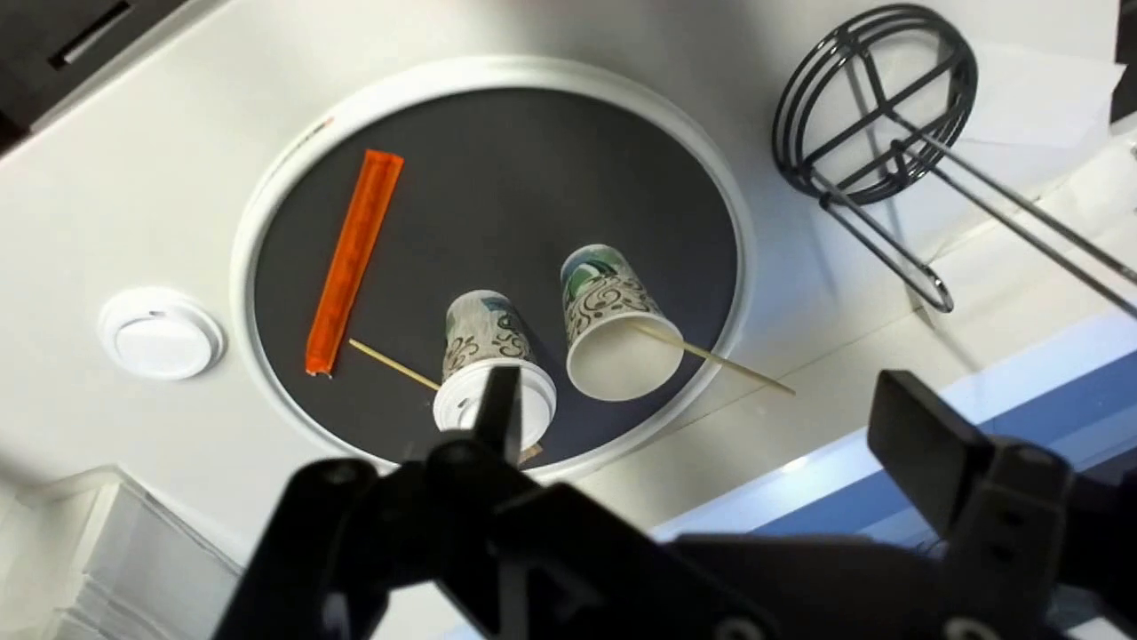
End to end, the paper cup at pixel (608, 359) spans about 5.0 in.
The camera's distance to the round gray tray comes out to 19.8 in.
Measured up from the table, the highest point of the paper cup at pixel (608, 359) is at 5.2 in.
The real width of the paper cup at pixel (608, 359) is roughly 3.0 in.
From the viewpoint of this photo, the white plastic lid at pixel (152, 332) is 21.2 in away.
